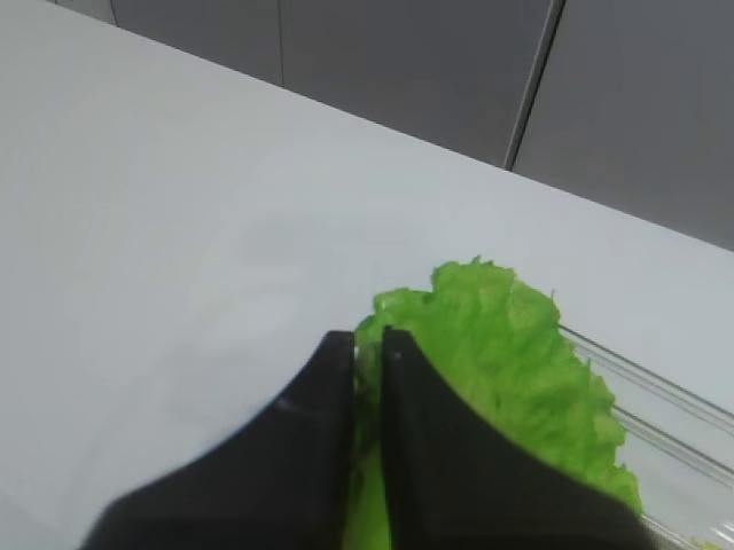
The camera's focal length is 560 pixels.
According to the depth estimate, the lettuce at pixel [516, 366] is 150 mm from the camera.
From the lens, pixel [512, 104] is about 656 mm away.
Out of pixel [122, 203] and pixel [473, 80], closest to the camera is pixel [122, 203].
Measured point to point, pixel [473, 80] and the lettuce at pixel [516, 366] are 574 mm apart.
